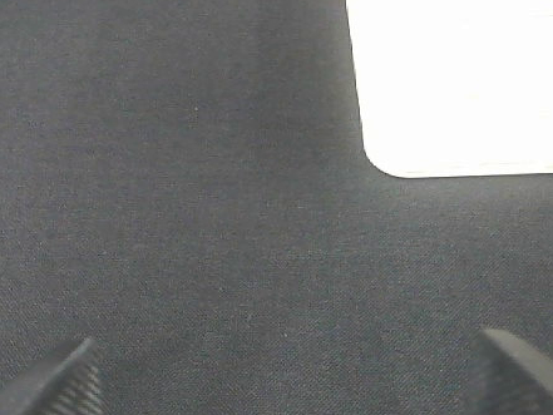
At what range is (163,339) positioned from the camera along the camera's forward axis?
0.397 metres

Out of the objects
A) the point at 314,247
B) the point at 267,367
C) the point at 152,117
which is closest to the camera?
the point at 267,367

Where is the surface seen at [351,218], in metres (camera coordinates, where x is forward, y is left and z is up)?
(0.453, -0.055, -0.008)

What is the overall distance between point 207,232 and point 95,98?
18.8 cm

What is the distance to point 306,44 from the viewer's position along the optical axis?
1.942 feet

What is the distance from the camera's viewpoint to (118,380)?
380 mm

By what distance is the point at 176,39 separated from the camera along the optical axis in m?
0.605

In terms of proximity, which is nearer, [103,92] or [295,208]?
[295,208]

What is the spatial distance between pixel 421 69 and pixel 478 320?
0.523ft

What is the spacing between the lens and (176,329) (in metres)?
0.401

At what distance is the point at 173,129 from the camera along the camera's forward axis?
0.524 metres

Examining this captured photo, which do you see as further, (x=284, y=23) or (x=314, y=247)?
(x=284, y=23)

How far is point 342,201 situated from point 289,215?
4.2 cm

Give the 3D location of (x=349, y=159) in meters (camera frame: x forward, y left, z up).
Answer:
(0.492, -0.057, 0.037)

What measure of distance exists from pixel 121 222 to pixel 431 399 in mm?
247

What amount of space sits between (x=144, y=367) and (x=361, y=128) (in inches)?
10.16

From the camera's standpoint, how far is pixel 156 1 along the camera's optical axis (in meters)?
0.648

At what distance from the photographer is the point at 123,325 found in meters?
0.404

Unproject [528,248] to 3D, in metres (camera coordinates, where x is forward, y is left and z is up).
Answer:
(0.427, -0.171, -0.028)

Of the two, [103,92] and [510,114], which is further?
[103,92]

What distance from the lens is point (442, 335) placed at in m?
0.389

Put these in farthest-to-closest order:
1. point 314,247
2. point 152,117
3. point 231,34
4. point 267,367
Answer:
point 231,34 → point 152,117 → point 314,247 → point 267,367

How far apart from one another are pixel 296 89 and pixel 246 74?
0.166 ft
